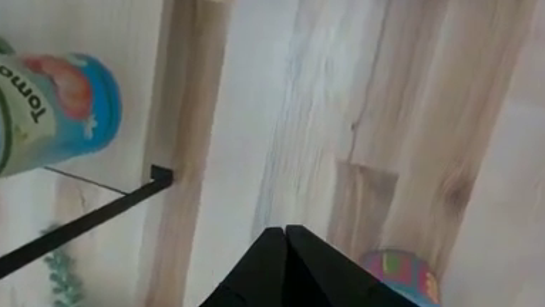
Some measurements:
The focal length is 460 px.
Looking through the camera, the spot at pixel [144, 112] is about 11 inches away.
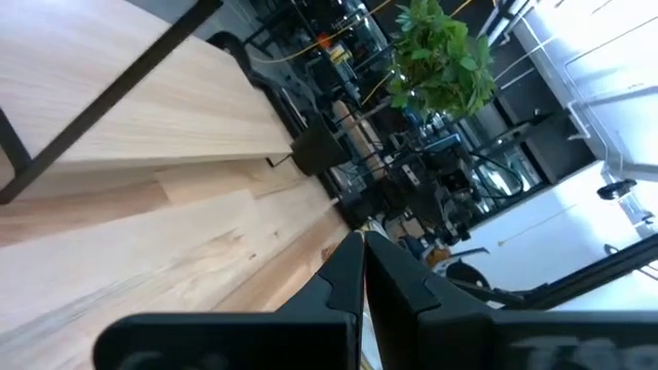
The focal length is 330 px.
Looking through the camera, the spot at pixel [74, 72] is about 9 inches away.
